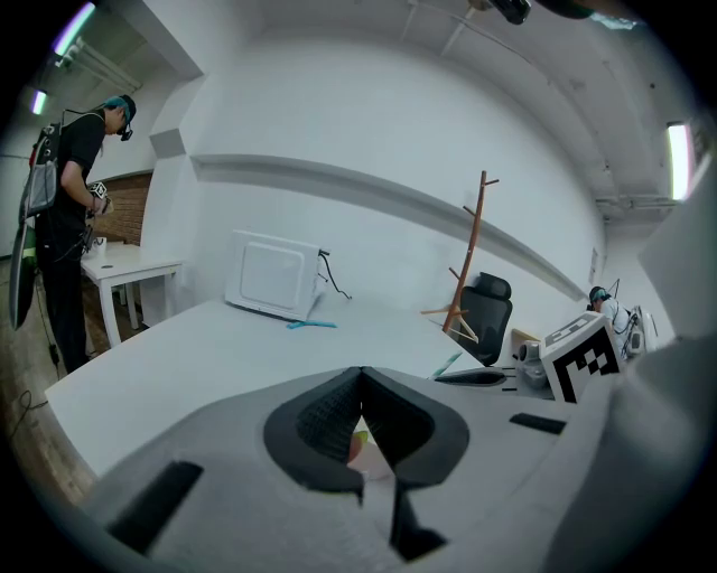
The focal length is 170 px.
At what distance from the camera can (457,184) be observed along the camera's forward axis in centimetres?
92.5

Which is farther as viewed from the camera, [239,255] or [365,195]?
[365,195]

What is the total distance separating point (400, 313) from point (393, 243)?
469mm

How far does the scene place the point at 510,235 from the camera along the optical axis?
3.355ft

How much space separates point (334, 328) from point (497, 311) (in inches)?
51.66

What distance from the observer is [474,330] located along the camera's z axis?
113.1cm

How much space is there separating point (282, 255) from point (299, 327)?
22.6 centimetres

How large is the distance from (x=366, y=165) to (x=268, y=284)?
2.811 ft

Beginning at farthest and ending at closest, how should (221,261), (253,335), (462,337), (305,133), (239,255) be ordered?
(462,337) → (221,261) → (305,133) → (239,255) → (253,335)

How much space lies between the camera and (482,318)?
3.694ft

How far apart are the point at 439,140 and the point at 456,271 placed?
94.1 centimetres

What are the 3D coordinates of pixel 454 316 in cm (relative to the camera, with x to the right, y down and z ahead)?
(57.5, 18.5, 92.9)

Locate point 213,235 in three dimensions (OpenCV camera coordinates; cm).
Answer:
(-103.6, -35.8, 96.4)

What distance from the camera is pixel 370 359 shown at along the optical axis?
1.415ft

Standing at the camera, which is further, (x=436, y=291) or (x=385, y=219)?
(x=436, y=291)

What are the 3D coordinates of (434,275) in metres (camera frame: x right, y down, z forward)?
(0.544, -0.069, 1.155)

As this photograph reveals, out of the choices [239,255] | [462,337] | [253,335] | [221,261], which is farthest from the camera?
[462,337]

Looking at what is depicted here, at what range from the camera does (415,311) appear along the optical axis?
1.074 meters

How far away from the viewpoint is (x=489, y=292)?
112.0 cm

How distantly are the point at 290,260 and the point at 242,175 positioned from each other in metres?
1.023

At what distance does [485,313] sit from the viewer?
1124mm

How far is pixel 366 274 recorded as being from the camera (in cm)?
111.2

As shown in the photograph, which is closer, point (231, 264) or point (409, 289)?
point (231, 264)
